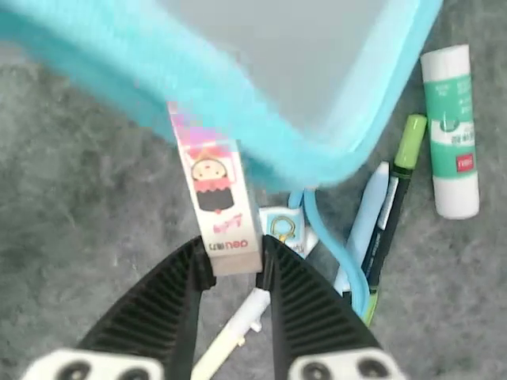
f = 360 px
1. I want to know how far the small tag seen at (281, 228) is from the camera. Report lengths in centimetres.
Roughly 18.8 cm from the viewpoint.
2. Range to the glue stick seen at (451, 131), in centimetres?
The glue stick seen at (451, 131) sits about 16.8 cm away.
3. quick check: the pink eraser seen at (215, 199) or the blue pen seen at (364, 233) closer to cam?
The pink eraser sits closer.
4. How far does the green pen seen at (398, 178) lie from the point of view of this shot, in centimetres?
Roughly 18.4 cm.
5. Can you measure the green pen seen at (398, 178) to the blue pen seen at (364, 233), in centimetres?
Just about 3.4 cm.
